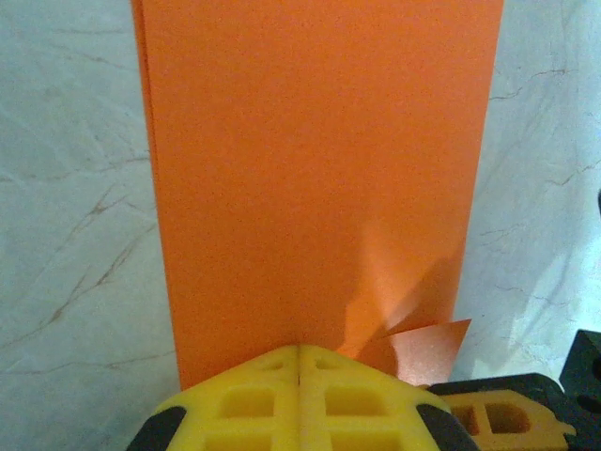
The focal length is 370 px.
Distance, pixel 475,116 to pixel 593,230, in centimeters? 16.0
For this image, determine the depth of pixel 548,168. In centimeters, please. 15.8
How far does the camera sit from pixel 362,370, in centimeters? 7.6
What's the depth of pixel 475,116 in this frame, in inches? 4.5
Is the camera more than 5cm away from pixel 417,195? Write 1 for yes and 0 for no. 1
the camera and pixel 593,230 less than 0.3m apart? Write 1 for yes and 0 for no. 1
